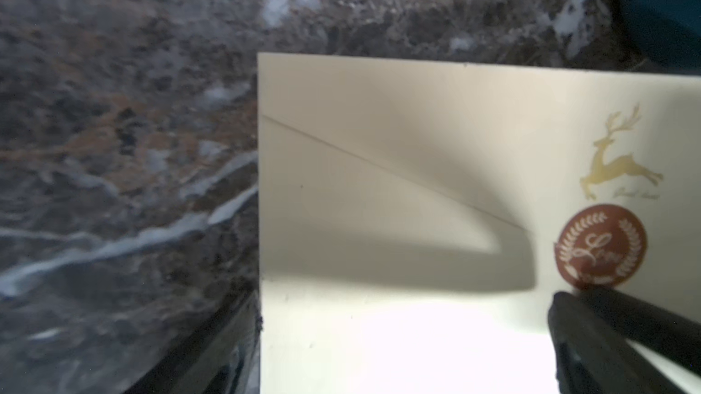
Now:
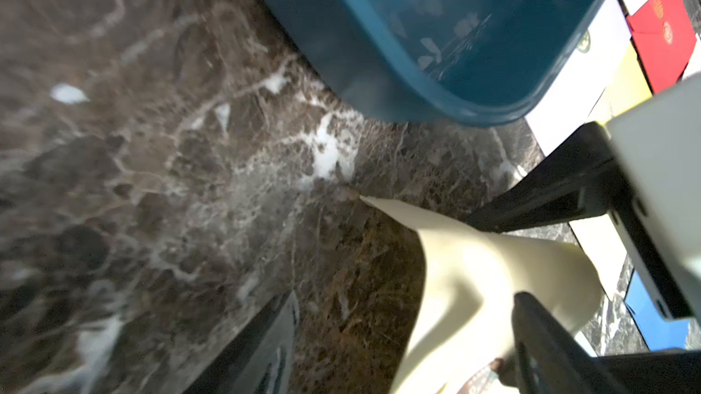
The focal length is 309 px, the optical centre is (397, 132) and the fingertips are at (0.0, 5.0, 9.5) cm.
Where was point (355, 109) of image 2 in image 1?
[612, 12]
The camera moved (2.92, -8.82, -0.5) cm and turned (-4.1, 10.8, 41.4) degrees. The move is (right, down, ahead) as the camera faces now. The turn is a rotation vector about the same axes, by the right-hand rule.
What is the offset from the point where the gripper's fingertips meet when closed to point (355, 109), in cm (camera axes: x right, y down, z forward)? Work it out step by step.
In image 1: (612, 12)
Lens distortion: small
Without the rotation = (612, 12) rotated by (4.1, -10.8, -41.4) degrees = (416, -93)
Disparity in y = -93 - 109 = -202 px
Pixels from centre = -93 - 132 = -225 px
Depth = (focal length · move down - pixels from centre · move ahead) / disparity = (309 · (-8.82) - (-225) · (-0.5)) / (-202) = (-2725.38 - 112.5) / (-202) = -2837.88 / (-202) = 14.0 cm
Right of the camera = (x - centre x) · depth / focal length = (355 - 397) · 14.0 / 309 = -1.9 cm
Down from the camera = (y - centre y) · depth / focal length = (109 - 132) · 14.0 / 309 = -1.0 cm
From the fingertips = (right, down, depth) - fingertips = (-1.9, -1.0, 14.0) - (0.0, 5.0, 9.5) = (-1.9, -6.0, 4.5) cm
Between the fingers? no
